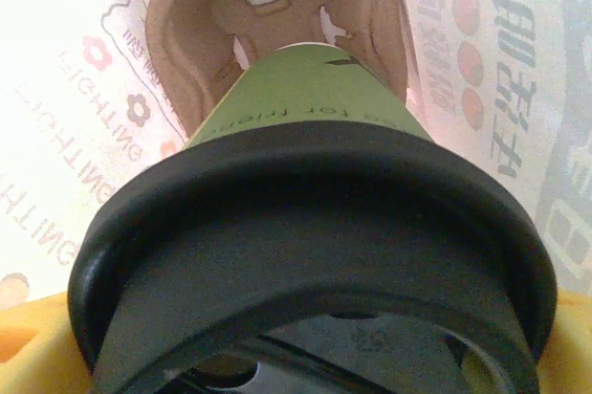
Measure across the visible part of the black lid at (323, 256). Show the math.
Physical span: about 7.3 cm
Endpoints: (77, 257), (547, 256)
Span in the image = sqrt((547 - 77)^2 + (257 - 256)^2) = 470 px
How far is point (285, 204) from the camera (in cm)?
5.9
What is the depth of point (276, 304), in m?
0.05
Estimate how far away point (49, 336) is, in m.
0.07
